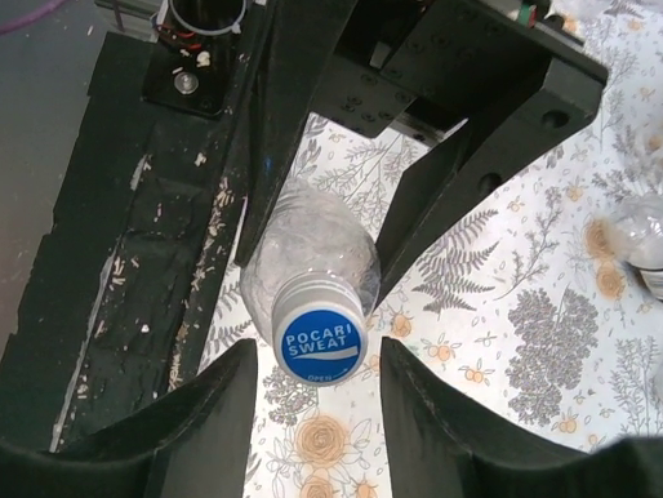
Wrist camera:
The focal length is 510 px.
Prompt: How wide is the cap @ (317, 320), so I know how far to open the claw in millimeters? Roughly is fine.
Response: 28 mm

Prompt: Of the two, the cap @ (317, 320) and the bottle @ (650, 234), which is closest to the camera?
Response: the cap

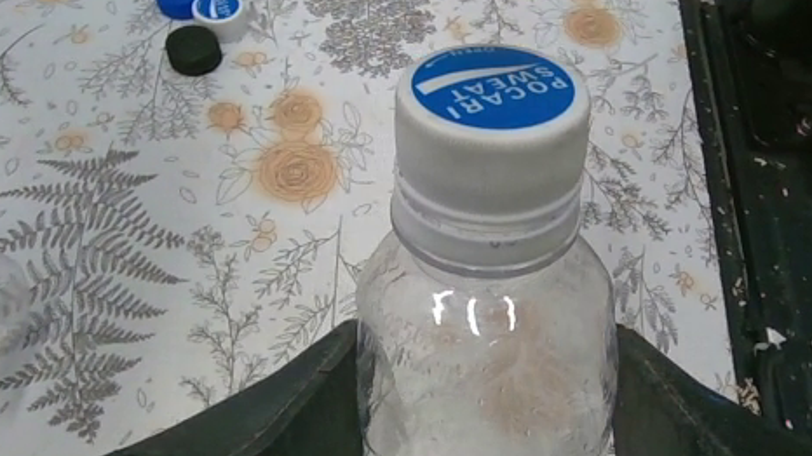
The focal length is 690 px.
Prompt: How wide is the black cap @ (194, 53), so I know how far to open the claw in millimeters? Roughly is fine.
Response: 28 mm

Prompt: Of the two, the bottle @ (485, 312) and the black cap @ (194, 53), which is closest to the camera?
Response: the bottle

